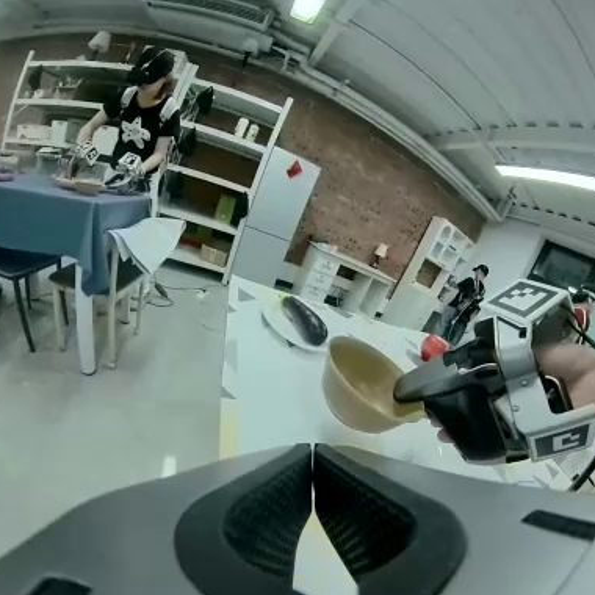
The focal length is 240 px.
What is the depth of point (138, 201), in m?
0.909
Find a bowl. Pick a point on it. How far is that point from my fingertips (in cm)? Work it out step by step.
Where the fingertips would meet: pixel (325, 437), depth ~ 11.0 cm
Bowl: pixel (367, 382), depth ~ 27.0 cm
Ahead = object depth - fingertip depth = 27.0 - 11.0 = 16.0 cm
Right of the fingertips ~ 6.0 cm
Down from the fingertips ~ 1.0 cm
Distance = sqrt(ahead**2 + right**2 + down**2) = sqrt(16.0**2 + 6.0**2 + 1.0**2) = 17.1 cm
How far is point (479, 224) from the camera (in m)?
3.483
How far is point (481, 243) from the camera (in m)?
3.542
